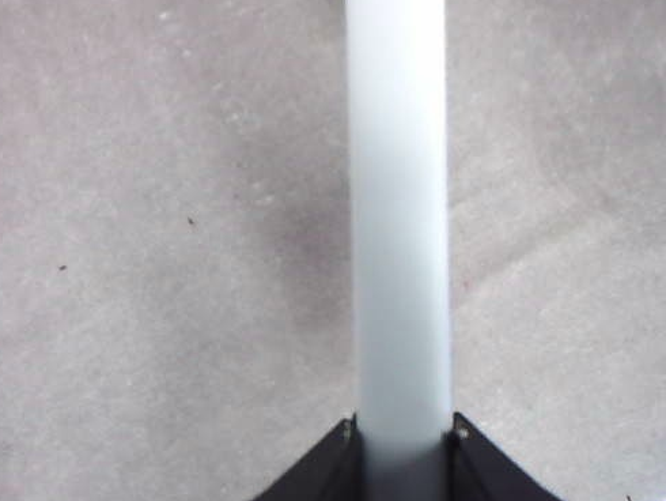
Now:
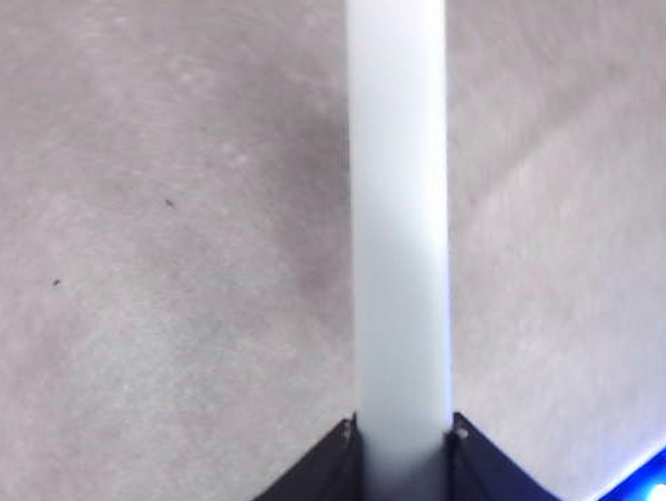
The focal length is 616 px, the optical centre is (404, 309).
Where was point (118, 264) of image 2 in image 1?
[127, 265]
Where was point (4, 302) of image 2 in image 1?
[6, 275]
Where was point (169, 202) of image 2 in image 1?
[191, 220]
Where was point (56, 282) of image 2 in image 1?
[62, 267]
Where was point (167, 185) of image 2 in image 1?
[193, 205]
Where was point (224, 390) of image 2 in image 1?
[198, 404]
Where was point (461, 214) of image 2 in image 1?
[453, 293]
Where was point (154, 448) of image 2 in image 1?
[114, 445]
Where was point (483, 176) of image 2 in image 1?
[479, 265]
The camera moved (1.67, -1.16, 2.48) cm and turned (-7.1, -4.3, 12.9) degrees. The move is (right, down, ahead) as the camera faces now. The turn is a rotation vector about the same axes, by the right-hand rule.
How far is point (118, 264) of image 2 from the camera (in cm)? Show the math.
In image 1: (127, 265)
Lens distortion: small
Without the rotation = (127, 265) rotated by (7.1, 4.3, -12.9) degrees = (167, 247)
Shift in x = 167 - 118 = 49 px
Pixels from centre = 167 - 404 = -237 px
Depth = (focal length × move right - pixels from centre × move ahead) / shift = (616 × 1.67 - (-237) × 2.48) / 49 = (1028.72 - (-587.76)) / 49 = 1616.48 / 49 = 33.0 cm
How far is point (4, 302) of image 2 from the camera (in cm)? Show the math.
In image 1: (6, 275)
Lens distortion: small
Without the rotation = (6, 275) rotated by (7.1, 4.3, -12.9) degrees = (60, 283)
Shift in x = 60 - 4 = 56 px
Pixels from centre = 60 - 404 = -344 px
Depth = (focal length × move right - pixels from centre × move ahead) / shift = (616 × 1.67 - (-344) × 2.48) / 56 = (1028.72 - (-853.12)) / 56 = 1881.84 / 56 = 33.6 cm
